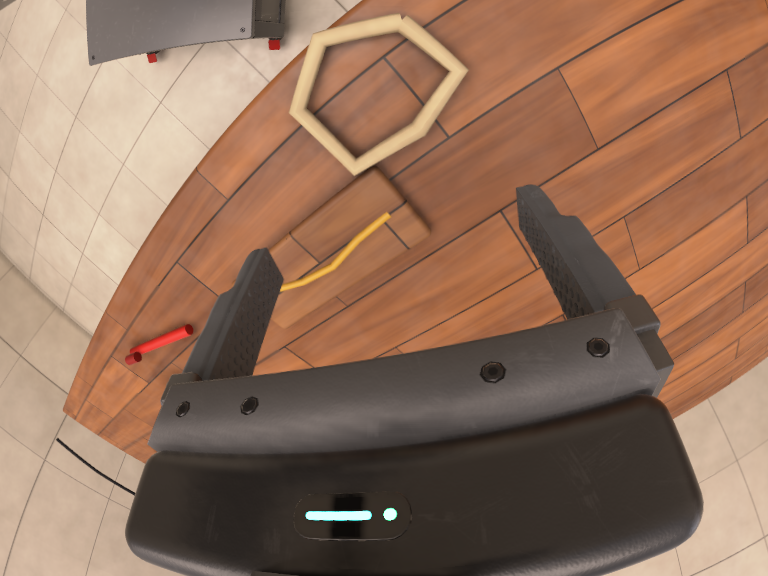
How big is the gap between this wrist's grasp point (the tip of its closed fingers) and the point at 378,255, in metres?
0.203

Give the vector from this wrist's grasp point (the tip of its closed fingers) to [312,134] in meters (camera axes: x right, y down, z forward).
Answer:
(-0.062, -0.105, 0.123)

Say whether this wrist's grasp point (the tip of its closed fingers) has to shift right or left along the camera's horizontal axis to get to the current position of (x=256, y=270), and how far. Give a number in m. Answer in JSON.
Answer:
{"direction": "left", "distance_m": 0.056}

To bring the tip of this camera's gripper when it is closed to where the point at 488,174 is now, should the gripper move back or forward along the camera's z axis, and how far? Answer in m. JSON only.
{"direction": "forward", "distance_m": 0.157}

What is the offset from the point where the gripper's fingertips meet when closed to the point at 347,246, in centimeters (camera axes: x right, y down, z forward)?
(-3.8, -1.7, 19.3)

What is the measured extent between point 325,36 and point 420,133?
0.110m

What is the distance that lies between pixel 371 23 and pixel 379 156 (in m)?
0.111

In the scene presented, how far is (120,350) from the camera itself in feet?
1.633

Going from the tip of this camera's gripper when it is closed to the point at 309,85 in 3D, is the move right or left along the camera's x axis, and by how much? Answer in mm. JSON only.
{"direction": "left", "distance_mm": 62}

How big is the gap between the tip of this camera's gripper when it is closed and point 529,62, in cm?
22.2

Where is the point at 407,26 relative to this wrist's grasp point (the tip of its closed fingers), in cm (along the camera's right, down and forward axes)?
(1.5, -17.2, 6.5)

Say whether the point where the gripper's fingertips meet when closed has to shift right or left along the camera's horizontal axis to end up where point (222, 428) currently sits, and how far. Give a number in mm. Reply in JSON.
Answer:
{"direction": "left", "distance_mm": 37}

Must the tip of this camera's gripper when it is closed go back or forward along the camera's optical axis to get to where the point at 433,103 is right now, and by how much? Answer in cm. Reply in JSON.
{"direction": "forward", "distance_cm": 10.4}

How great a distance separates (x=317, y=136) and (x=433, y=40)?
12.2cm

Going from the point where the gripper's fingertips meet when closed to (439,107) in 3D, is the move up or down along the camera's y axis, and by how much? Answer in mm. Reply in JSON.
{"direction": "up", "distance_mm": 121}

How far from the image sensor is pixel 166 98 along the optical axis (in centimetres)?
88.2

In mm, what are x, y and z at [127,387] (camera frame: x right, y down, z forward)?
(-516, 200, 574)

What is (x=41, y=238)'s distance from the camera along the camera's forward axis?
1199mm

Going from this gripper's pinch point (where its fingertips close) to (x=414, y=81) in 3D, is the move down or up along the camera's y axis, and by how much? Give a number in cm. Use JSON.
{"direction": "up", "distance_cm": 14.6}

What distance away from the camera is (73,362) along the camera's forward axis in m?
1.459
